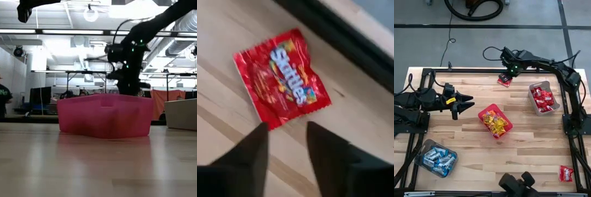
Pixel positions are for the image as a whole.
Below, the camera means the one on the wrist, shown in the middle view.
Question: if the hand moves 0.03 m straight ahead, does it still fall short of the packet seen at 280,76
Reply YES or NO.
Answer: YES

